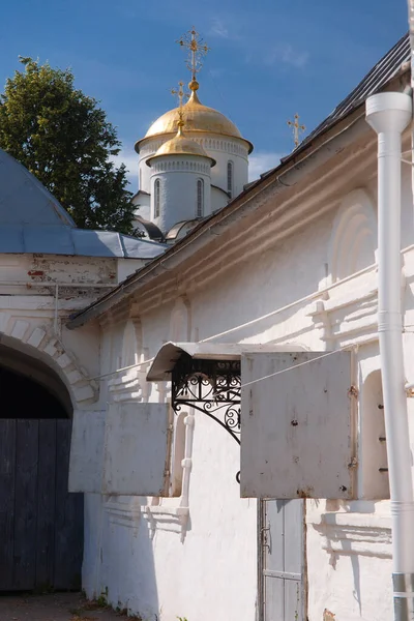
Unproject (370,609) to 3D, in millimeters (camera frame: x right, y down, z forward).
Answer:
(913, 1673, 6582)

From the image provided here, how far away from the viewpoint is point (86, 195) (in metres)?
24.6

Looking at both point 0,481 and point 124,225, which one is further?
point 124,225

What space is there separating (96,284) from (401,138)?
333 inches

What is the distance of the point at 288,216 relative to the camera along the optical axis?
770 cm

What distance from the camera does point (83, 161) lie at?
24.6m

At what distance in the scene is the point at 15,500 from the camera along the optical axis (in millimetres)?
13891

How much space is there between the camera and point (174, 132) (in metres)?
38.6

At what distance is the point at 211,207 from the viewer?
119ft

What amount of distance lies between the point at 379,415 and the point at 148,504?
16.3ft

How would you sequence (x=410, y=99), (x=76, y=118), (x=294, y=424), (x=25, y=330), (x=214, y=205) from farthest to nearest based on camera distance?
(x=214, y=205), (x=76, y=118), (x=25, y=330), (x=294, y=424), (x=410, y=99)

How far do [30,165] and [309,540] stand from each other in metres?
17.9

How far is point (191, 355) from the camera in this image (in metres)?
7.69

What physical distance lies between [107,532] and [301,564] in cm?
563

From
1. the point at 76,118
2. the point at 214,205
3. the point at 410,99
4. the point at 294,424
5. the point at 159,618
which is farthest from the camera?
the point at 214,205

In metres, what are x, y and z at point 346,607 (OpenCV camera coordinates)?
(0.81, 1.73, 6.87)

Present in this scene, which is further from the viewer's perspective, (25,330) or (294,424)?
(25,330)

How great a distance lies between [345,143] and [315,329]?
1.73 m

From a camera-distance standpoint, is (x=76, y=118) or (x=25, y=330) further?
(x=76, y=118)

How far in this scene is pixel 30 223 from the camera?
14.6 metres

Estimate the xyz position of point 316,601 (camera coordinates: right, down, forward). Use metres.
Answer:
(0.68, 1.82, 7.33)

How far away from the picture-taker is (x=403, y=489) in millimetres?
5258

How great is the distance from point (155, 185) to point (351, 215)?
28.7m
